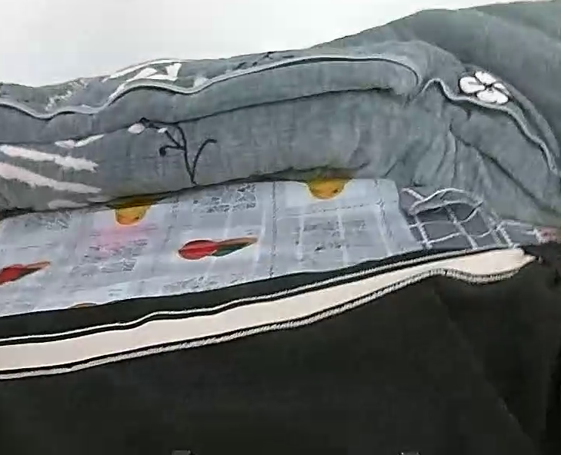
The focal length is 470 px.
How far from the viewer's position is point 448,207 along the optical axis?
0.508m

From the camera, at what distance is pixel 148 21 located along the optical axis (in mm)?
795

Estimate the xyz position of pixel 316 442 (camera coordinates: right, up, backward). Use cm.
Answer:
(1.8, -10.4, -21.4)

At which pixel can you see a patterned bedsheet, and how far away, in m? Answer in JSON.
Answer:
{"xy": [171, 243], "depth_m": 0.514}

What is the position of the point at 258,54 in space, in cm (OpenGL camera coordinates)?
(-3.1, 24.3, -62.8)

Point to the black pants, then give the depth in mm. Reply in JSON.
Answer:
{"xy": [256, 404], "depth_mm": 242}

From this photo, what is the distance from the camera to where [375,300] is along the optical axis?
29.3 centimetres

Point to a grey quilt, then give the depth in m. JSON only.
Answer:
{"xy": [287, 112], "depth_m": 0.539}

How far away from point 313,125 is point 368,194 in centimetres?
10.2

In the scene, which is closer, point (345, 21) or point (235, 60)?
point (235, 60)

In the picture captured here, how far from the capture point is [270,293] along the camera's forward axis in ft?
1.099

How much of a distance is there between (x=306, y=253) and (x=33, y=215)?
0.398 m

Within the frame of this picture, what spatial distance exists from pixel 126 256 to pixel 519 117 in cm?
47.0

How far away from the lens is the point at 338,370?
252 millimetres

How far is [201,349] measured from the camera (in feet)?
0.948

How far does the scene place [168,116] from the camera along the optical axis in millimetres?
558

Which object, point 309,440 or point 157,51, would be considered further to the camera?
point 157,51

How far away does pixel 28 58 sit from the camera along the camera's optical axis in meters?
0.818

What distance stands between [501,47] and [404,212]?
285 mm

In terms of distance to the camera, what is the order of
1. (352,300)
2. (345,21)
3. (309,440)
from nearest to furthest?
(309,440) < (352,300) < (345,21)
